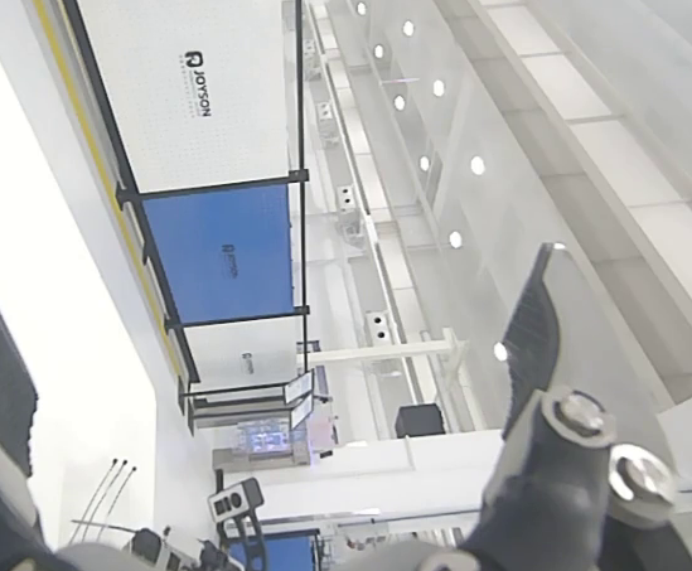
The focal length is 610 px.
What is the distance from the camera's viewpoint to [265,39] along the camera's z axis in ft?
7.238

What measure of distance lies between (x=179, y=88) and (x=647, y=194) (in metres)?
2.929

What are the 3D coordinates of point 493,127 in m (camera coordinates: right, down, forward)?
(1.285, -1.414, 5.171)

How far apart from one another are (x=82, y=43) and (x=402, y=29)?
4.567 m

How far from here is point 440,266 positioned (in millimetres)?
6031

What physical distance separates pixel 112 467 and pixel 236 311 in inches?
124.16

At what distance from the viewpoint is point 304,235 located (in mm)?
3365

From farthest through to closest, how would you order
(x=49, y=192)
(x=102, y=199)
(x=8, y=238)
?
(x=102, y=199), (x=49, y=192), (x=8, y=238)

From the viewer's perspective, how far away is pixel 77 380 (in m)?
0.595

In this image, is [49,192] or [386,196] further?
[386,196]

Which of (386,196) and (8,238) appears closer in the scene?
(8,238)

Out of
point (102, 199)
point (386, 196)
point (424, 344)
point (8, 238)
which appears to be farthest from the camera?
point (386, 196)

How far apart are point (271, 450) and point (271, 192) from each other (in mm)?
2535

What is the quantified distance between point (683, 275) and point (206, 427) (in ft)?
11.383

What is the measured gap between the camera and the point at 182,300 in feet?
11.887

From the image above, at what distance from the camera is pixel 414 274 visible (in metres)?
6.023

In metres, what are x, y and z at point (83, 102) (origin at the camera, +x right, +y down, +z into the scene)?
(-1.157, -0.806, 2.286)

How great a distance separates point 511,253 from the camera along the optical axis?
17.341 ft

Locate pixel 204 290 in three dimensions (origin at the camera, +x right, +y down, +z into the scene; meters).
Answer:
(-0.910, 0.033, 3.578)

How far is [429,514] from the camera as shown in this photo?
436.3 cm

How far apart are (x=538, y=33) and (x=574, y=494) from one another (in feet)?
16.007

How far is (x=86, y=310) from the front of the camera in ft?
2.072
